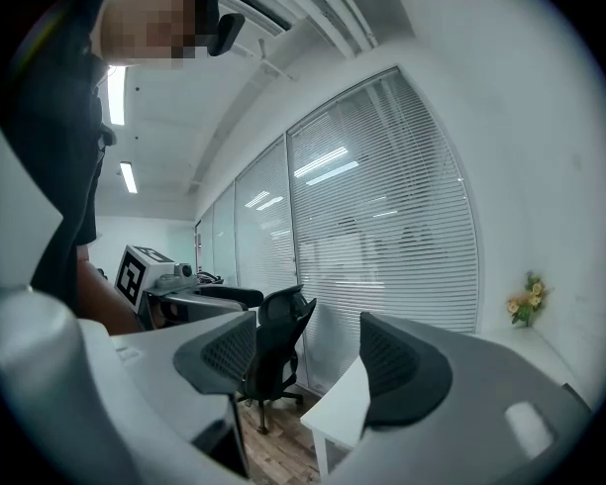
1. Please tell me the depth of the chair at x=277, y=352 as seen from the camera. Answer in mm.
Roughly 784 millimeters
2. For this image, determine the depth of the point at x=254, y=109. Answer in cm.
Roughly 178.5 centimeters
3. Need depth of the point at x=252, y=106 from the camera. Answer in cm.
Roughly 184.0 centimeters
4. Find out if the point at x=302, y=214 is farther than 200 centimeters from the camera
Nope
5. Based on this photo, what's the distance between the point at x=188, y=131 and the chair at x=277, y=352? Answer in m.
Roughly 3.558 meters
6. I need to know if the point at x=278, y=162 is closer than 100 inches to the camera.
Yep
